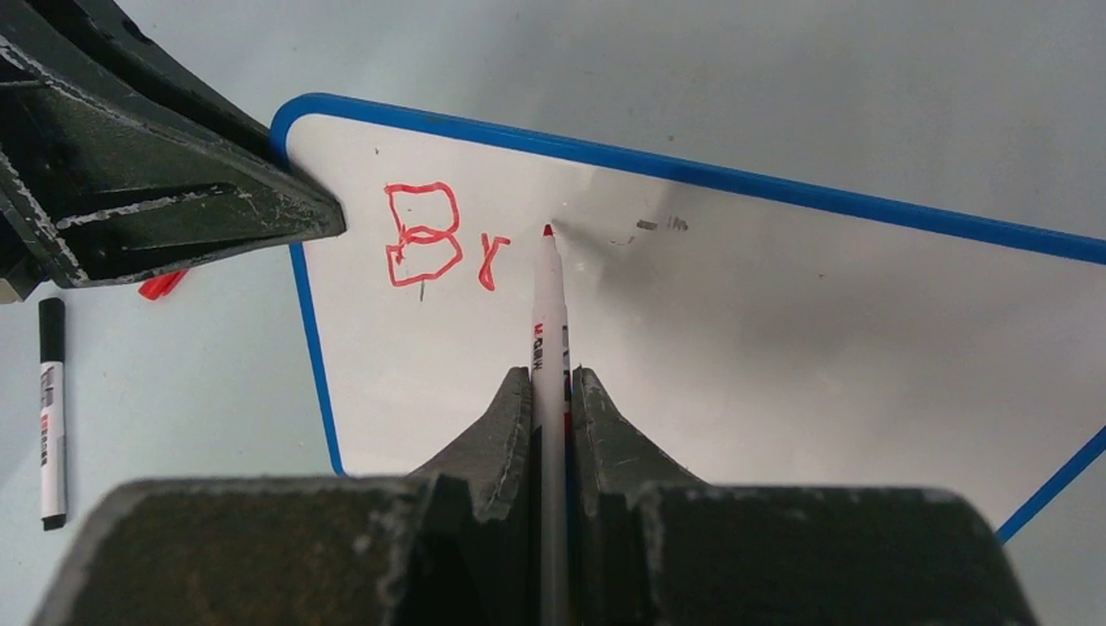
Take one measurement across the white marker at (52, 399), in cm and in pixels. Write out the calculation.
True span ~ 14.0 cm
Endpoints: (52, 299), (53, 528)
Span in pixels = sqrt((53 - 52)**2 + (528 - 299)**2) = 229 px
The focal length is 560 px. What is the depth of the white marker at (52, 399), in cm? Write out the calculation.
Distance = focal length * true span / span in pixels = 560 * 14.0 / 229 = 34.2 cm
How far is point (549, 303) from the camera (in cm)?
14.5
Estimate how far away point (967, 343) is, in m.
0.17
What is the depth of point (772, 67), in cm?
36.4
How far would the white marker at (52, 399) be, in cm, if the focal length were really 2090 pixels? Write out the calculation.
Distance = focal length * true span / span in pixels = 2090 * 14.0 / 229 = 127.8 cm
